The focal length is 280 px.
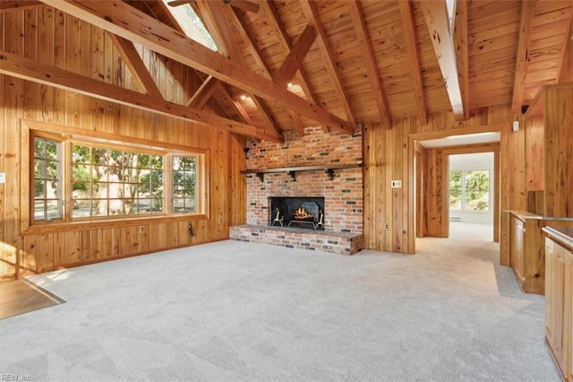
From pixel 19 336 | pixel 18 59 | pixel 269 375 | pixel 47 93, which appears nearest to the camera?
pixel 269 375

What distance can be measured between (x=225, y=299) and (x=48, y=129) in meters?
3.54

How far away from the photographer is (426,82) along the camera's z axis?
4.21 m

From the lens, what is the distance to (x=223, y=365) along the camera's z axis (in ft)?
5.73

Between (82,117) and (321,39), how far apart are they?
3.77 metres

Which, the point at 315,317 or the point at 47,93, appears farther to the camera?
the point at 47,93

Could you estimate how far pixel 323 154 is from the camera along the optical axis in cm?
583

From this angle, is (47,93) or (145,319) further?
(47,93)

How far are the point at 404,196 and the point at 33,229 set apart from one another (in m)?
5.76

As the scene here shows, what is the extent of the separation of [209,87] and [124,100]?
172cm

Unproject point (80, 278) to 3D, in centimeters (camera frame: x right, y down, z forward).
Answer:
(-266, 113, 355)

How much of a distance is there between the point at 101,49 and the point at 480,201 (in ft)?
39.1

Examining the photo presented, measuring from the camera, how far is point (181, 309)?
8.36 feet

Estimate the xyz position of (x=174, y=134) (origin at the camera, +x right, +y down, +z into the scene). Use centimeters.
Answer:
(-220, -110, 539)

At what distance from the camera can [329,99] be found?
516 centimetres

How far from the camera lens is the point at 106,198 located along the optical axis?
4.66m

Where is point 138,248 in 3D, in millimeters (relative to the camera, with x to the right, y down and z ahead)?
(-2627, 1024, 4879)

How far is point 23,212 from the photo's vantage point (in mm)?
3686

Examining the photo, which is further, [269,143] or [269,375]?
[269,143]

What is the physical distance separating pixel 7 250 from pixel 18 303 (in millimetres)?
1312

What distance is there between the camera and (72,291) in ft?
9.99

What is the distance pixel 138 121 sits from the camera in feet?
15.9

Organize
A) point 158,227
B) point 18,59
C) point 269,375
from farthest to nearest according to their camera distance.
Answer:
point 158,227
point 18,59
point 269,375
